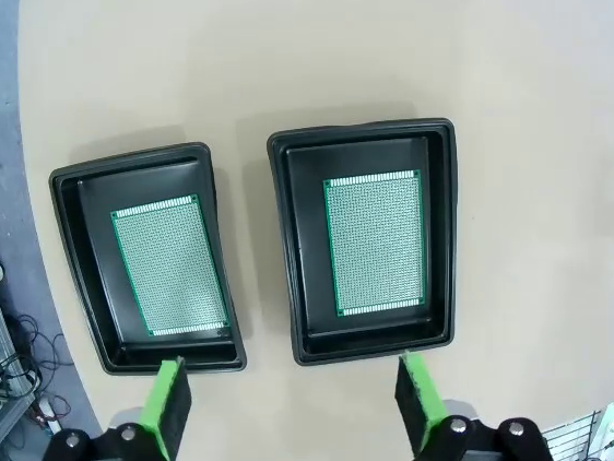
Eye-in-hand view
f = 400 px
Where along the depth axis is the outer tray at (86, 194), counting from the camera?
Its depth is about 297 mm.
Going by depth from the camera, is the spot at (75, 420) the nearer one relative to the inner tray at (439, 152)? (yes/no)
No
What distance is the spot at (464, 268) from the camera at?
Its depth is about 335 mm.
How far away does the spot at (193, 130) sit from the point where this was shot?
The spot at (193, 130) sits about 294 mm away.
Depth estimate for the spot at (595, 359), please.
Looks like 378 mm.
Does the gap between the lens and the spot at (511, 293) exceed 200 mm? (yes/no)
Yes
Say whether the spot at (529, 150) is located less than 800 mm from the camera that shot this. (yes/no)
Yes
